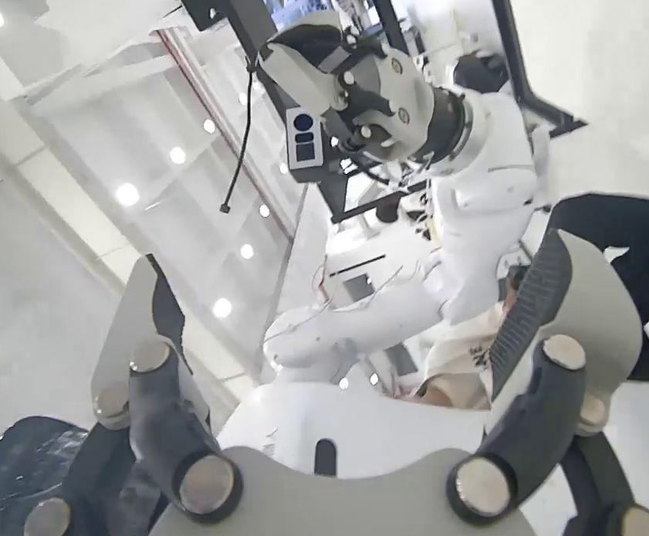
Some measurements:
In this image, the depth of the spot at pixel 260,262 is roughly 4540 mm.
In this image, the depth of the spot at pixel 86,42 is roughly 2614 mm.
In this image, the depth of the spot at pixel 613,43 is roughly 271 mm.
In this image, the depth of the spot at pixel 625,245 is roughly 820 mm.
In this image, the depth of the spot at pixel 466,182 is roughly 325 mm.
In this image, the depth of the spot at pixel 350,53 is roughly 217 mm.
